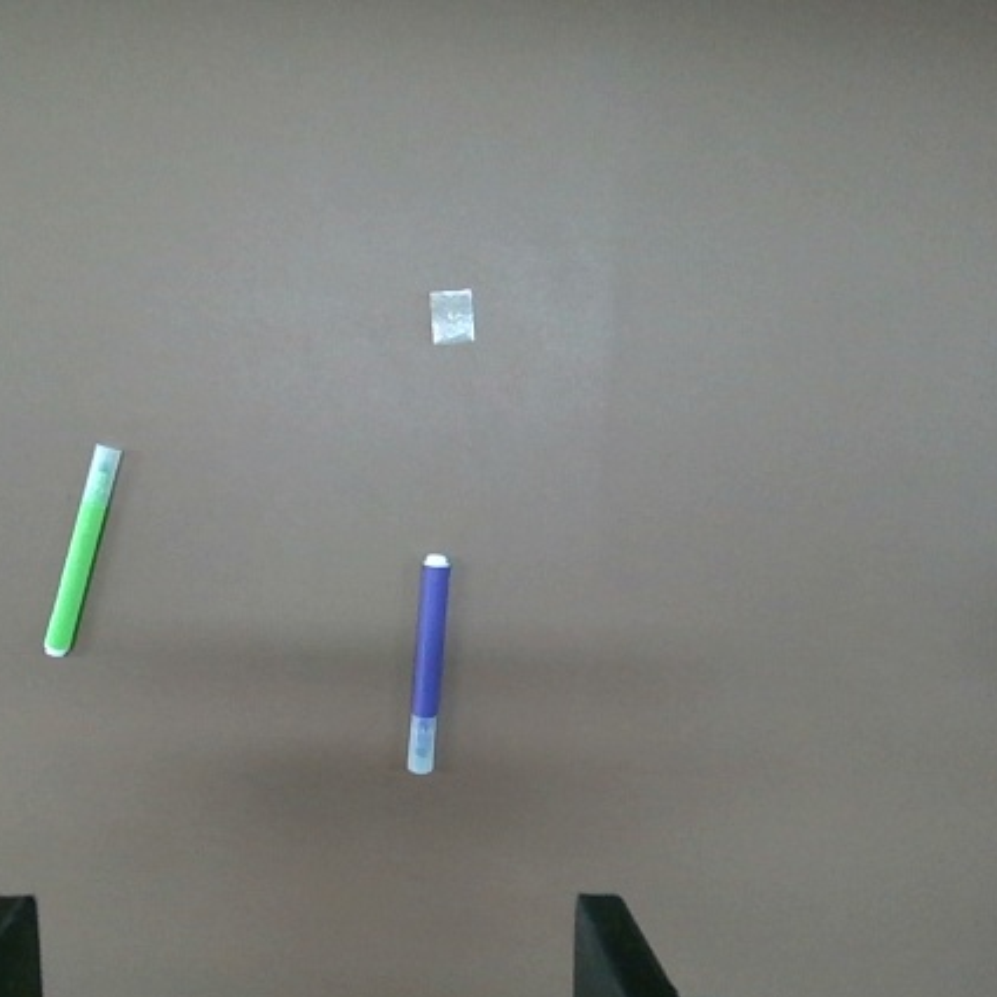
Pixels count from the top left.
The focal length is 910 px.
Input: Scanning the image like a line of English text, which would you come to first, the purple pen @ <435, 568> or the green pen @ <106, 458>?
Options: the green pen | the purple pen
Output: the green pen
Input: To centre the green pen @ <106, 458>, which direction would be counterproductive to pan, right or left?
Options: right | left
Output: right
